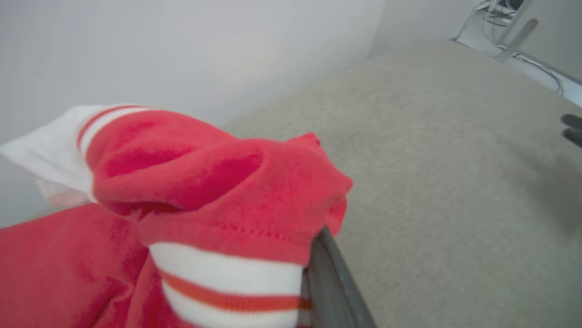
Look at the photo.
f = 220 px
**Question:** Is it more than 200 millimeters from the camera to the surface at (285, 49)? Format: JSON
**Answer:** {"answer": true}

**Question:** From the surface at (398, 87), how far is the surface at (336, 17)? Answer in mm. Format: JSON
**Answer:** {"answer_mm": 172}

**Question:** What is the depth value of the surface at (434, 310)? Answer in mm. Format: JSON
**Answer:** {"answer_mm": 183}

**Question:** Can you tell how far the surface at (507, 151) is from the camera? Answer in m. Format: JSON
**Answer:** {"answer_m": 0.285}

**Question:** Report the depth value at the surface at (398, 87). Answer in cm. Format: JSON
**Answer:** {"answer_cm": 37.9}

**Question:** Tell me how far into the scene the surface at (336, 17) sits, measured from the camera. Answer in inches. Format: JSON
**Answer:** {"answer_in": 16.1}

